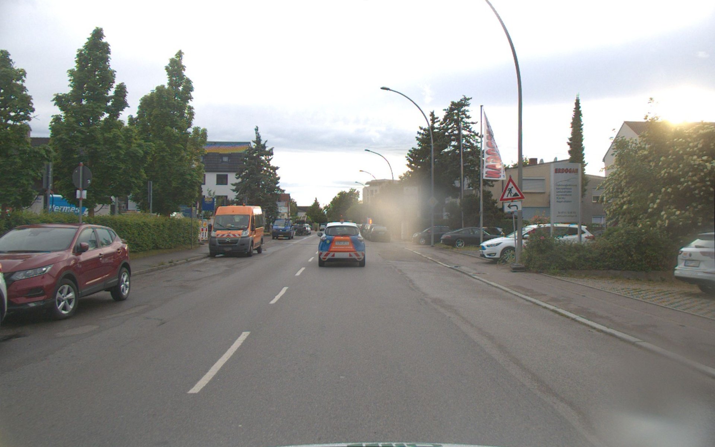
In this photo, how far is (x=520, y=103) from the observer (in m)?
20.4

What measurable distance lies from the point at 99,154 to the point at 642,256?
1922cm

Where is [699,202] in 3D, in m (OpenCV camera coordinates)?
(10.61, -0.52, 18.99)

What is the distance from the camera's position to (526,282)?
15.8 metres

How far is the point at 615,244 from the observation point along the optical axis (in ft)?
61.7

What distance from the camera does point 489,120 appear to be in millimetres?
35494

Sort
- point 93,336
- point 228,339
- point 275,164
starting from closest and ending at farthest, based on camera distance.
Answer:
point 228,339
point 93,336
point 275,164

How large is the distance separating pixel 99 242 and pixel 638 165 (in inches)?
687

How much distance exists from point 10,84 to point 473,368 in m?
15.9

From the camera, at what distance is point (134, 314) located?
1070 centimetres

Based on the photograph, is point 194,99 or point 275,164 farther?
point 275,164

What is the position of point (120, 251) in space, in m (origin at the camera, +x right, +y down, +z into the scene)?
(-5.12, 0.63, 12.66)

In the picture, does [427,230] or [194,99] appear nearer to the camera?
[194,99]

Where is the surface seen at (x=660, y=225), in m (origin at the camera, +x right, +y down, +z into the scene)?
(9.40, 0.16, 19.03)

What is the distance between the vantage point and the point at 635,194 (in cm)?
2028

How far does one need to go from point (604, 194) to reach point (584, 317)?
56.5 ft

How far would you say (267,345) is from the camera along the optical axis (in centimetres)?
763

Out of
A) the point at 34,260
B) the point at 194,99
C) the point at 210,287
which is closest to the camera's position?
the point at 34,260

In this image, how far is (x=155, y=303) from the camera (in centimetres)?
1226

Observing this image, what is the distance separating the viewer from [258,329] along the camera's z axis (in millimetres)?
8903

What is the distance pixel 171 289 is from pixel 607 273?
12.8m

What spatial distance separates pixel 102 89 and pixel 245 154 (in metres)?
50.4
